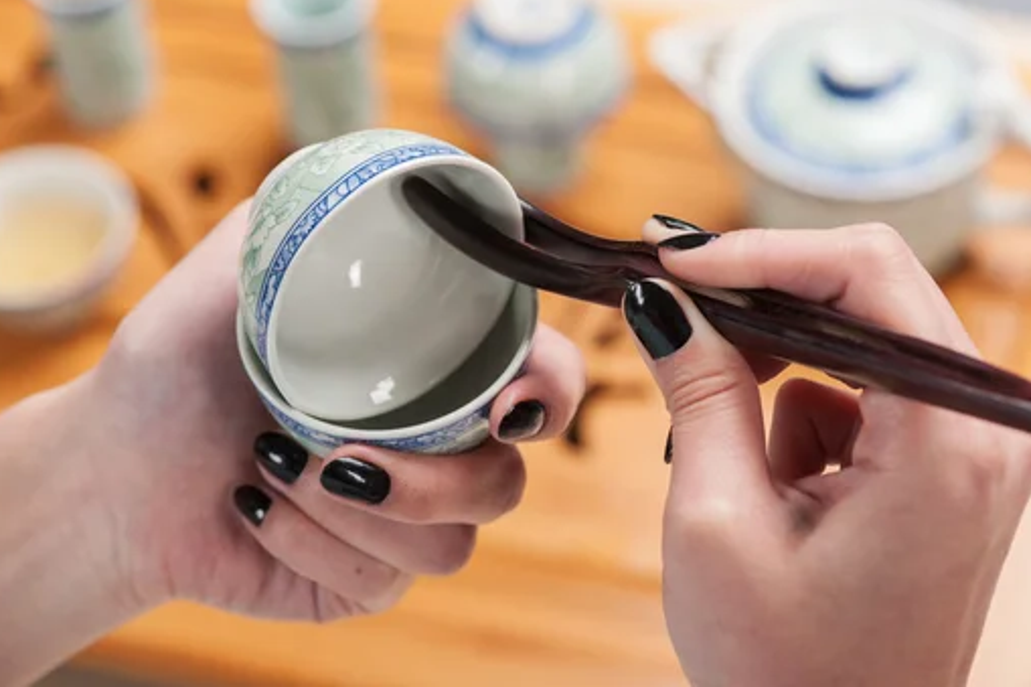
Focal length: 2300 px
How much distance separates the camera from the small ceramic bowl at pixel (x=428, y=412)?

About 53.7cm

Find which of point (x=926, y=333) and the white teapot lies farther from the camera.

The white teapot

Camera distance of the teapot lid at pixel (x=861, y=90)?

About 67.8cm

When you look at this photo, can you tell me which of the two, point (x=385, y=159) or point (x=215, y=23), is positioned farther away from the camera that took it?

Point (x=215, y=23)

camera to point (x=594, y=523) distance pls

About 65.0cm

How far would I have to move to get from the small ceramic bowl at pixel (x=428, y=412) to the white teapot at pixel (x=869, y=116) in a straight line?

About 20.3cm

